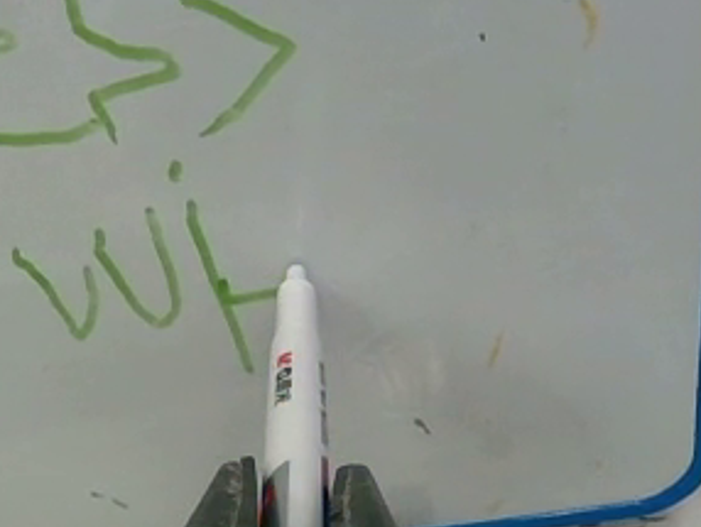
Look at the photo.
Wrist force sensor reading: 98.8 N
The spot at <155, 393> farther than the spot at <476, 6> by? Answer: Around 0.048 m
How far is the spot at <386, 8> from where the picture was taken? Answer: Around 0.182 m
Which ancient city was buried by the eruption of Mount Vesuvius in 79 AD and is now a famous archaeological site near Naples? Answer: The city was Pompeii.
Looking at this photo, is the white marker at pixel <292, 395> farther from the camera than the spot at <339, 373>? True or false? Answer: False
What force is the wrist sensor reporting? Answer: The wrist sensor is reporting 98.8 N.
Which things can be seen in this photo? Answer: A marker held between two dark gripper fingers, and a whiteboard with handwritten strokes and an edge trim.
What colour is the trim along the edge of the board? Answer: Blue
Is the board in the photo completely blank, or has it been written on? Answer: Written on
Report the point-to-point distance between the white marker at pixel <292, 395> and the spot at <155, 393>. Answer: Around 0.082 m
